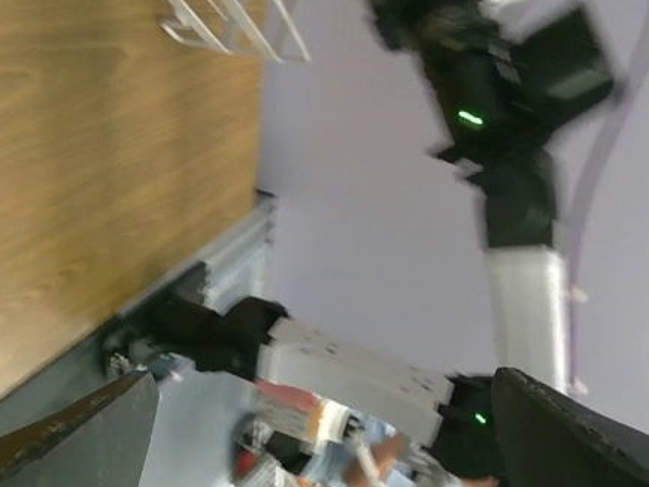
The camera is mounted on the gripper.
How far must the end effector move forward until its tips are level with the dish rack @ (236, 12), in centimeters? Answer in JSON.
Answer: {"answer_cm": 37.7}
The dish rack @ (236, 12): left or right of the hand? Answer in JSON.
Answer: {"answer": "left"}
